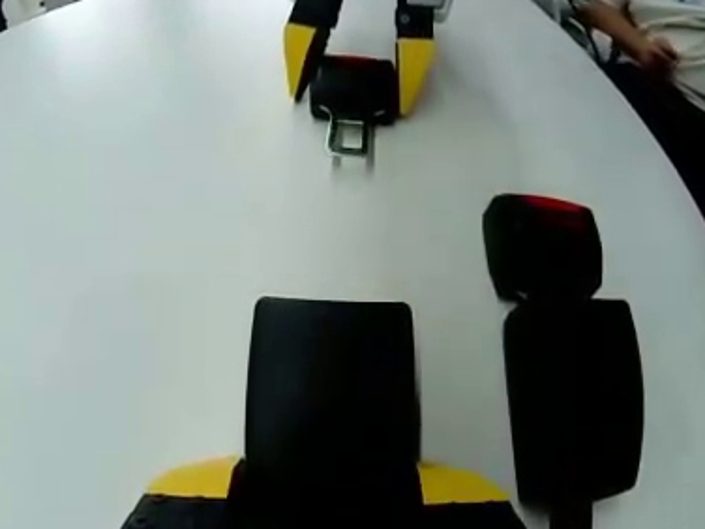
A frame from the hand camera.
Less than 40 cm between the lens and the spot at (482,181)? Answer yes or no.

yes

Where along the depth axis is the spot at (220,449), counting from the camera? I need it in cm.

12.0 cm

Compare the spot at (83,17) with the spot at (501,376): which one is closer to the camera?

the spot at (501,376)

Depth of the spot at (426,83) from the viewer? I need it in cm.

26.1 cm

In three-dimensional space, how far apart are the spot at (473,145) and the spot at (501,376)? I need it in cm.

14.0 cm

How far is the spot at (220,449) away from the spot at (426,83)? I need it in cm.

25.9 cm

depth from camera for the spot at (473,145)
I need it in cm.

22.3 cm

Estimate the distance that separates the spot at (83,17) and the spot at (36,201). I need it in cm.

40.7 cm

